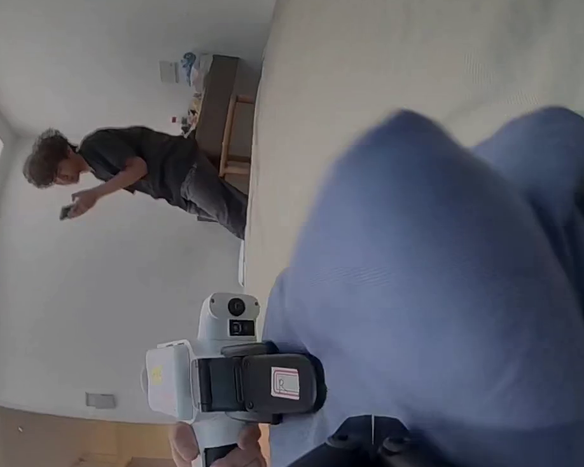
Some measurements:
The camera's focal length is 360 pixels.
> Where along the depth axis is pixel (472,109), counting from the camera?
About 13.0 cm
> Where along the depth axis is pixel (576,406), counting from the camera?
About 5.6 cm
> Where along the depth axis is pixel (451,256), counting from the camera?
About 7.8 cm
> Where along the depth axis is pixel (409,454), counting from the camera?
About 7.3 cm
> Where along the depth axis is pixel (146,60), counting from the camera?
About 175.9 cm
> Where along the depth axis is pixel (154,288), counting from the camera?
About 238.9 cm
